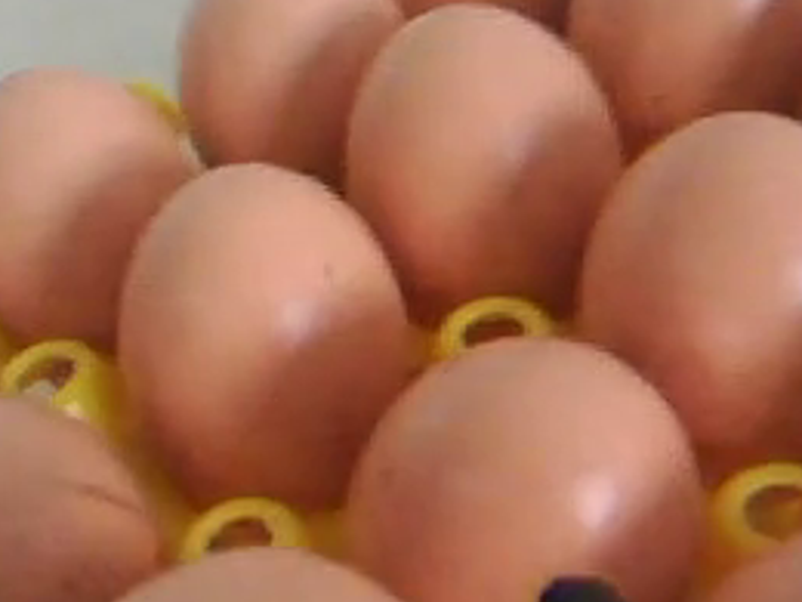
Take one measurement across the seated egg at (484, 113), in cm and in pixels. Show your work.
Actual span ~ 4.4 cm
Edges: (484, 7), (484, 294)
Span in the image = 294 - 7 = 287 px
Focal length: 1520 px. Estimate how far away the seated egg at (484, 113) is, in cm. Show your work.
Distance = focal length * actual span / span in the image = 1520 * 4.4 / 287 = 23.3 cm
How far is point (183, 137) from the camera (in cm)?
27.1
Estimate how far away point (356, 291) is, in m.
0.21
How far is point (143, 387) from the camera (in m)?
0.21
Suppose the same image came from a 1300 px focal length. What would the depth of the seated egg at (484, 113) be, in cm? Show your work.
Distance = focal length * actual span / span in the image = 1300 * 4.4 / 287 = 19.9 cm
